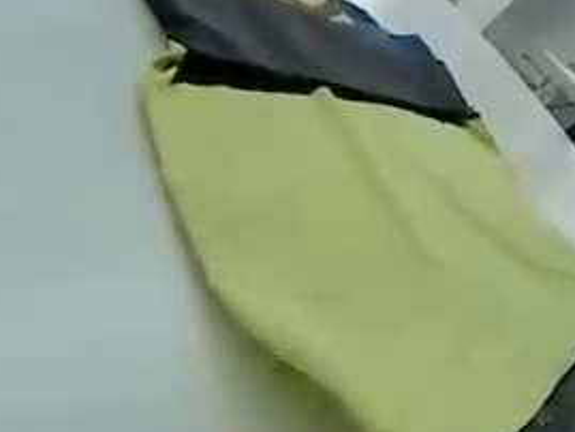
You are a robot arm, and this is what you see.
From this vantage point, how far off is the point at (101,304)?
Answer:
6 inches.
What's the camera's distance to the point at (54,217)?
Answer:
6 inches.
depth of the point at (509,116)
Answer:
23 inches.
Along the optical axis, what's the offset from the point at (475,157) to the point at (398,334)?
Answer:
-8 inches.
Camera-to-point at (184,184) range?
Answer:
8 inches.
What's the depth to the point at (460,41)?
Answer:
29 inches.
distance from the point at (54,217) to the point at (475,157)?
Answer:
13 inches.
